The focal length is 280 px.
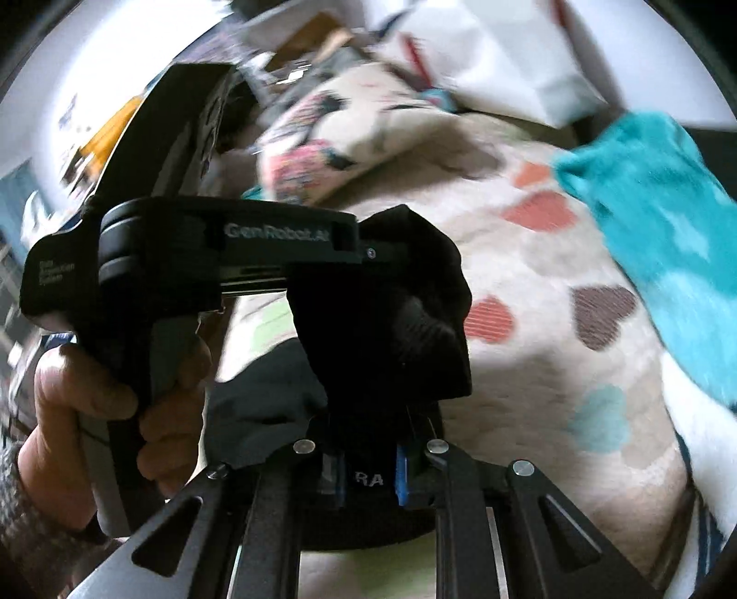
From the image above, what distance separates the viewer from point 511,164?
14.75 inches

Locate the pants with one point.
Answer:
[406,323]

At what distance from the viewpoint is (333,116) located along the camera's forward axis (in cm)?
39.8

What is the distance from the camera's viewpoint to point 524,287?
0.815 feet

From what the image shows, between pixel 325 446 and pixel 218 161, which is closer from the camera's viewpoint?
pixel 325 446

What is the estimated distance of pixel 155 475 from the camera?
0.081 metres

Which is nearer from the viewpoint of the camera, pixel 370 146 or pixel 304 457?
pixel 304 457

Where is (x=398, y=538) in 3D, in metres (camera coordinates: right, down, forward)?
(0.020, 0.132, 0.129)

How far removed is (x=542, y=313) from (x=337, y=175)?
36.6 centimetres

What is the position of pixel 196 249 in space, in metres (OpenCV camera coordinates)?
(-0.043, -0.017, 0.062)

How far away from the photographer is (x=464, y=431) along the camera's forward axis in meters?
0.194

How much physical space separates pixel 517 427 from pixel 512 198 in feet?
0.984

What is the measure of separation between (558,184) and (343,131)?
338mm

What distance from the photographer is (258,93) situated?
0.655 m

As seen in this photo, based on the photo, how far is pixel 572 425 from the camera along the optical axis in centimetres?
15.4

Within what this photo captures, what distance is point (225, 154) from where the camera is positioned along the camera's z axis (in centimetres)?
76.6

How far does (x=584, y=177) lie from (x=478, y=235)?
0.178 m
